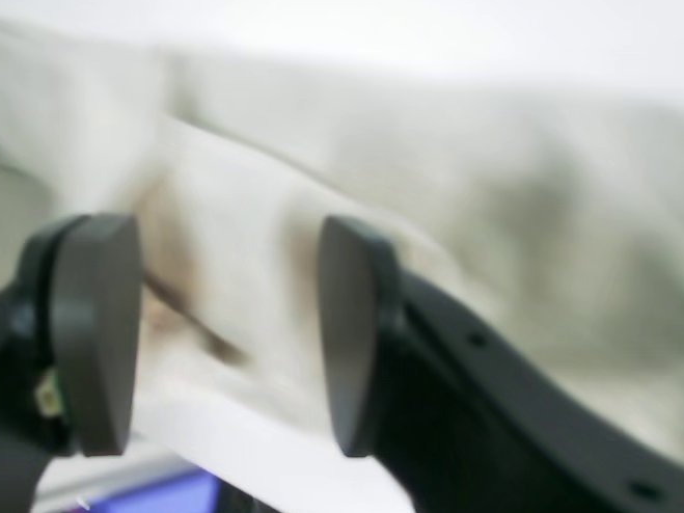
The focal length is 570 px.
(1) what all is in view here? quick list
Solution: Two dark gripper fingers, a crumpled pale cloth, a white surface and a bit of something blue at the bottom edge.
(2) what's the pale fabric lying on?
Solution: The pale fabric is lying on a white surface.
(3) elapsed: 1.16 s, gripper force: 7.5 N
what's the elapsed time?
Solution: 1.16 s
(4) How much further from the lens than the surface at (674, 133) is the surface at (207, 388), in inches?
Solution: The surface at (207, 388) is farther by 2in.
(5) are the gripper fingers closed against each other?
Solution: No, they're apart.
(6) Distance, the surface at (674, 133) to the point at (495, 211), in inches?
Solution: Roughly 2in.
(7) What's the distance from my viewpoint to the point at (495, 211), in inches?
Solution: It's roughly 8in from the lens.
(8) please estimate depth for the surface at (134, 489)
Report lengths in inches.
Solution: 16in or so.
